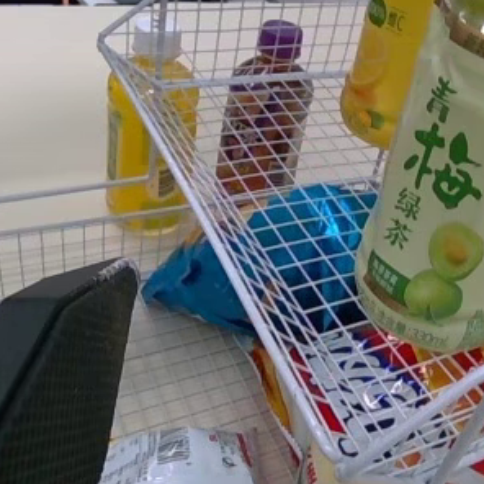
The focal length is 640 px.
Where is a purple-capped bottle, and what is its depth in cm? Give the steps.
Position in the image: (267, 110)
Endpoints: (227, 100), (304, 117)
Span in pixels = sqrt((304 - 227)^2 + (117 - 100)^2) = 79 px
Physical span ≈ 5.4 cm
Distance = focal length * physical span / span in pixels = 640 * 5.4 / 79 = 43.7 cm
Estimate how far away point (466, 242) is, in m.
0.194
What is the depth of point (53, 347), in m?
0.070
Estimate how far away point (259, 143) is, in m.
0.446
